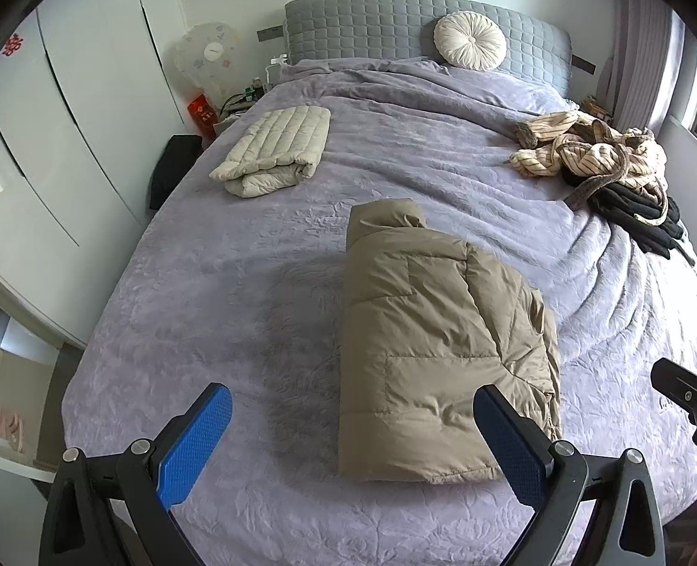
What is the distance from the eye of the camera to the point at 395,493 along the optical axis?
0.279m

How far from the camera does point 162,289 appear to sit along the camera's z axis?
490mm

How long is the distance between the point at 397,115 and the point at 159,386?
1.016 meters

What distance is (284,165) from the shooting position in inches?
23.97

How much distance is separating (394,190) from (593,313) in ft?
1.580

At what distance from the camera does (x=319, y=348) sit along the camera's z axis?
412mm

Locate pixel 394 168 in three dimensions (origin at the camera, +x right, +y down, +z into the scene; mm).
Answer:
(107, -267, 628)

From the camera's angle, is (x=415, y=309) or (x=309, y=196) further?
(x=309, y=196)

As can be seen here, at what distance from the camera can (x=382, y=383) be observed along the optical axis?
0.281 meters

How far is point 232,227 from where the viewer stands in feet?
1.872

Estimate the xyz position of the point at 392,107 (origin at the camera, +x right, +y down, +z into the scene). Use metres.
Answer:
(0.156, -0.641, 0.897)

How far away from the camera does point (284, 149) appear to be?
2.071 feet

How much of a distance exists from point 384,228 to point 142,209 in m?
1.476

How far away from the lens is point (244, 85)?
142.9cm

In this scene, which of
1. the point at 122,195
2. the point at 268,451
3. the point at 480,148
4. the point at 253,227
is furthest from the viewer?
the point at 122,195

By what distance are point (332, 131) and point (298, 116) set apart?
0.380ft

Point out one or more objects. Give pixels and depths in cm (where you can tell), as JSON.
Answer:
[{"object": "grey headboard", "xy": [394, 24]}, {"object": "fan", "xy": [209, 61]}, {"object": "purple bedspread", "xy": [236, 282], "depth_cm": 48.9}, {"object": "tan puffer jacket", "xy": [436, 338], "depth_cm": 29.9}, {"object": "folded cream quilted jacket", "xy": [273, 146], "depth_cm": 64.7}, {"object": "round white cushion", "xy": [469, 38]}]

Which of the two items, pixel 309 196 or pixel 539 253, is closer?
pixel 539 253
